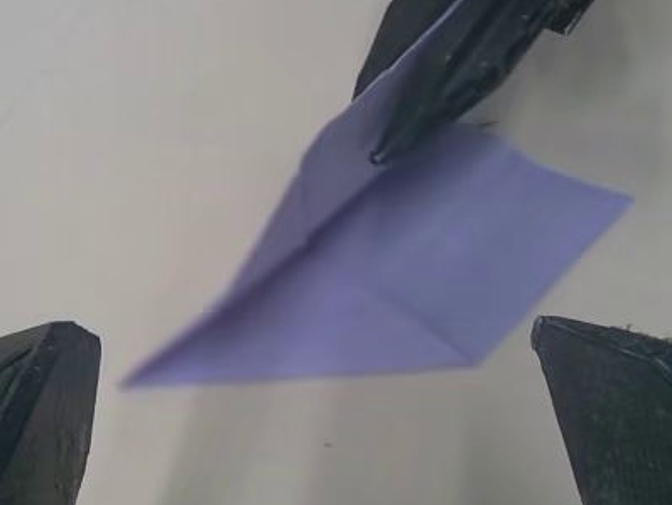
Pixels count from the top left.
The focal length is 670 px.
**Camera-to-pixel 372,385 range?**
Around 7.4 inches.

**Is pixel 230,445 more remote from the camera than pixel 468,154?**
Nope.

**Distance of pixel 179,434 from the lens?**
Around 7.3 inches.

